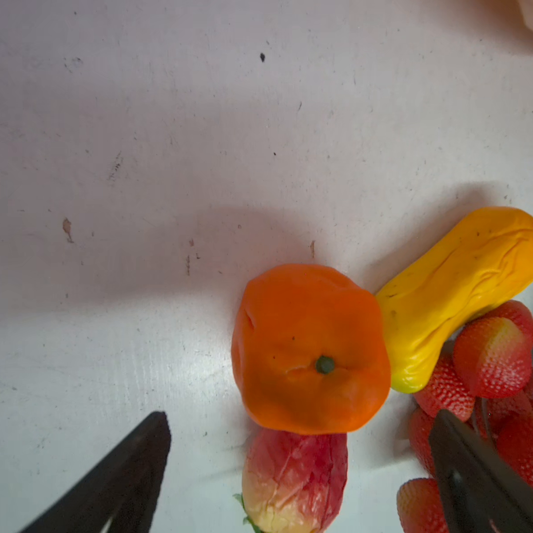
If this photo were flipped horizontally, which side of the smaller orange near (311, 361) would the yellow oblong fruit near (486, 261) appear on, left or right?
Left.
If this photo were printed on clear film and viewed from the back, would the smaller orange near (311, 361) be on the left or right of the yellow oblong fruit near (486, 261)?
Right.
